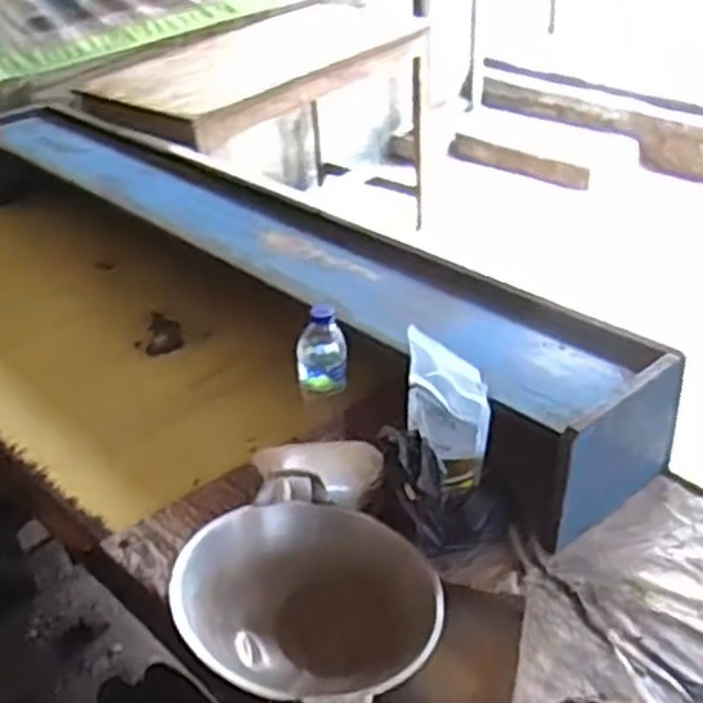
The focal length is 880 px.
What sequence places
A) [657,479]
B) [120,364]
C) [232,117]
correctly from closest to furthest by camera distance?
[657,479] < [120,364] < [232,117]

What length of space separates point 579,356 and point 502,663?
16.19 inches

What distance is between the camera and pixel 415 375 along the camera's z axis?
1.072 meters

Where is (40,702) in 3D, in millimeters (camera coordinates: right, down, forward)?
(-662, 745, 1780)

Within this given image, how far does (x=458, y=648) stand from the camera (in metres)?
0.953

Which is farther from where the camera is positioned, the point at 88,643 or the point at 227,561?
the point at 88,643

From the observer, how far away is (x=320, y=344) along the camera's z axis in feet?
3.898

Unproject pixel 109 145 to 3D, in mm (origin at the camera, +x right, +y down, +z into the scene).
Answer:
(-524, -443, 1927)

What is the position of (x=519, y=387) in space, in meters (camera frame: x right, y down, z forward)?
(0.209, 0.046, 1.101)

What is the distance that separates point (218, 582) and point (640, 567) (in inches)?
20.10

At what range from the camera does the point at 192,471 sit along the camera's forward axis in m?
1.246

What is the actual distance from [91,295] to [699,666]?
4.252 feet

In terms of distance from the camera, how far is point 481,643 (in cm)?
95.7

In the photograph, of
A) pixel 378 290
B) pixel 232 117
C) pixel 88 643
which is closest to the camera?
pixel 378 290

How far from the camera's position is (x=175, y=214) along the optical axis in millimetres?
1626

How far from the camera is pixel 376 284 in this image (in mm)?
1369

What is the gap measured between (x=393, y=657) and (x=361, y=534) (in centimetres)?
15.6

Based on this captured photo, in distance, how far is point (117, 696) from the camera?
1.524m

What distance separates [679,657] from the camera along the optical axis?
0.943 meters

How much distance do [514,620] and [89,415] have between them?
0.777 meters

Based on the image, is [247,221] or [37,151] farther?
[37,151]

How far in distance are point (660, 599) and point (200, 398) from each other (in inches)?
29.65

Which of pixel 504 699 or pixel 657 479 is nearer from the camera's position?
pixel 504 699
